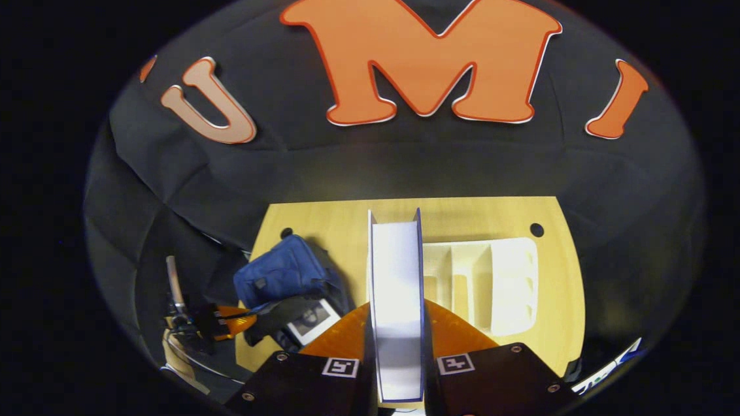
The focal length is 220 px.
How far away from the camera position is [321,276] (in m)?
0.49

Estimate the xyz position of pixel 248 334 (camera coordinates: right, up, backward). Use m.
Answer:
(-0.251, -0.276, -0.291)

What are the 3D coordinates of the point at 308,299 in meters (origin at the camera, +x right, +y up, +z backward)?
(-0.138, -0.221, -0.400)

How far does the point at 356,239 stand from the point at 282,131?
40.8cm

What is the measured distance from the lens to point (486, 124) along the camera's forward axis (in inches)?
12.49

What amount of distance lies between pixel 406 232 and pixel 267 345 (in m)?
0.68

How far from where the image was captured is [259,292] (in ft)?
1.57

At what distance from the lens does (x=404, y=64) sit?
218mm

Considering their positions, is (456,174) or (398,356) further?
(456,174)

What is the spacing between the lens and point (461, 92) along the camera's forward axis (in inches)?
10.03

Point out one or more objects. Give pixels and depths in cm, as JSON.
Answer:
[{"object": "bookshelf", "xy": [499, 282], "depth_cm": 31.7}, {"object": "schoolbag", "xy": [284, 279], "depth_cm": 49.8}]

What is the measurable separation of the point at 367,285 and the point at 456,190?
16.08 inches

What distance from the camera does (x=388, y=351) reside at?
0.10 metres

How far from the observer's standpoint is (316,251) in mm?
552

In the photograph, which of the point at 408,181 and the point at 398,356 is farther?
the point at 408,181

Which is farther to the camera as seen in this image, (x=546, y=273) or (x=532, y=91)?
(x=546, y=273)

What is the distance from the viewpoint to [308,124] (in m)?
0.36

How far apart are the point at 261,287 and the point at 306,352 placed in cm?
52.2
